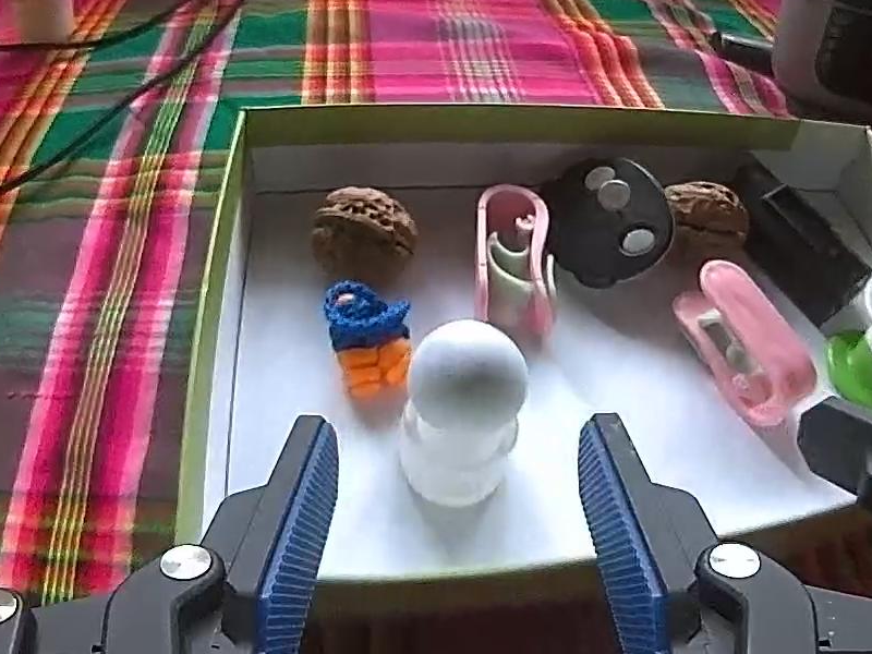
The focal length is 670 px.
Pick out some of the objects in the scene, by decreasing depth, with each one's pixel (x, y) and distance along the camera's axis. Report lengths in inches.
1. black round object: [612, 220]; 8.1 in
2. brown walnut: [711, 220]; 7.9 in
3. pink plastic clip: [515, 291]; 7.5 in
4. brown walnut: [364, 234]; 7.3 in
5. pink plastic clip: [758, 362]; 6.6 in
6. blue and orange toy: [368, 332]; 6.5 in
7. white plastic bottle: [468, 383]; 5.5 in

